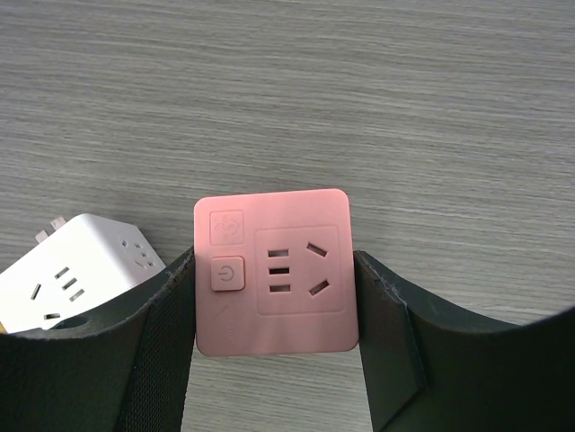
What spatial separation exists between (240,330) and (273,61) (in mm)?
178

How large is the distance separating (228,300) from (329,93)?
0.156m

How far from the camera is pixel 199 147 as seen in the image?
225 millimetres

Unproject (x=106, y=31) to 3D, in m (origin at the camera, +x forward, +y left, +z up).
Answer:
(0.241, 0.126, 0.129)

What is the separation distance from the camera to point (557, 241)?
20.7cm

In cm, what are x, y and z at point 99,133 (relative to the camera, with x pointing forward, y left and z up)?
(23.0, 12.4, 5.5)

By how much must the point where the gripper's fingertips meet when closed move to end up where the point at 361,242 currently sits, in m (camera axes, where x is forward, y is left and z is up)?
(0.063, -0.047, 0.003)

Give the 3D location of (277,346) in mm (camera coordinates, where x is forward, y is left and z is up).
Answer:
(124, 4, -45)

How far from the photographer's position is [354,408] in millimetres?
198

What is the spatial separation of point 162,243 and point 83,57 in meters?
0.142

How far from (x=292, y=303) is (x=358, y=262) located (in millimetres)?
31

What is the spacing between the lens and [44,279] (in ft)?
0.510

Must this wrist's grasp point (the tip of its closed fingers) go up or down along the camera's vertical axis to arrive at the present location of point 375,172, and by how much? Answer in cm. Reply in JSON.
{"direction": "up", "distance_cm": 4.6}

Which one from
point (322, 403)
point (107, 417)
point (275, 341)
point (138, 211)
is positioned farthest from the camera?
point (138, 211)

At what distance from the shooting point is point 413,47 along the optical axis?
9.01 inches

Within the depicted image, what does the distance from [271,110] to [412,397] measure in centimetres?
18.7

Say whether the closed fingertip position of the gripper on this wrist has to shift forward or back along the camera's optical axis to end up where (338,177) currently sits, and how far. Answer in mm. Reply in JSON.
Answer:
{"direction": "forward", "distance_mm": 69}

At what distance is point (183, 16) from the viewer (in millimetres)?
240

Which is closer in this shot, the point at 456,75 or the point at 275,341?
the point at 275,341

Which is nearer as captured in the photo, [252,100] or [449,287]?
[449,287]

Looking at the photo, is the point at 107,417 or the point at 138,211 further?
the point at 138,211

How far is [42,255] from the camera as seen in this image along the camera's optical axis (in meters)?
0.157

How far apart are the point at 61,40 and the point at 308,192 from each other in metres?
0.228

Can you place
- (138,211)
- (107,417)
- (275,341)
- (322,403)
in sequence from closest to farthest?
1. (107,417)
2. (275,341)
3. (322,403)
4. (138,211)

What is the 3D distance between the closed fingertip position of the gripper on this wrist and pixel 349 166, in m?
0.095

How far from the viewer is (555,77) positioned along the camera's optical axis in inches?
8.71

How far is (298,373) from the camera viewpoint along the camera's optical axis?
0.664 ft
